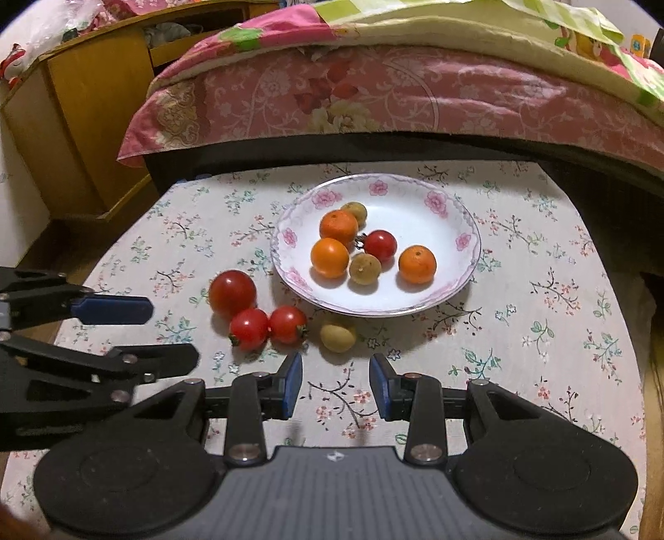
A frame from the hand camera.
Q1. Compute the depth of the surface at (516, 410) in camera coordinates. Use cm. Round it.
A1. 7

Q2. How far off is the surface at (562, 396) from whoever took this picture? Use cm. Round it.
A2. 18

Q3. Does the surface at (350, 170) lie farther from the camera than the surface at (111, 319)?
A3. yes

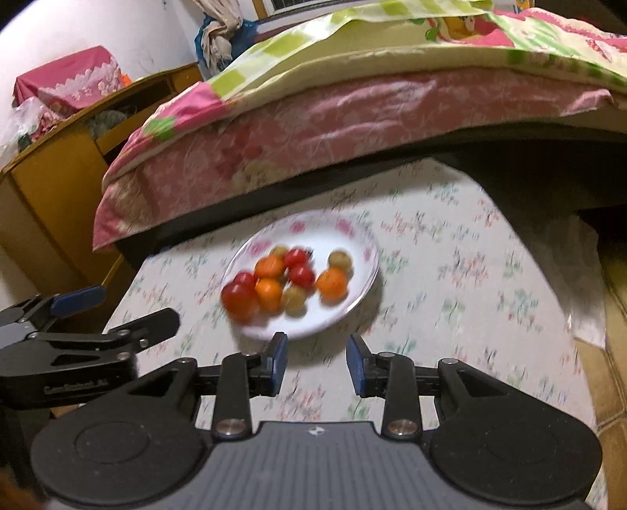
Q4. Compute the depth of the surface at (443, 141) in camera coordinates. Use cm. Round it.
A4. 37

Q5. How far off is the surface at (307, 315) from whoever took this picture? Use cm. Round it.
A5. 30

Q6. Does the surface at (398, 332) lie farther from the camera than the surface at (491, 166)?
A6. no

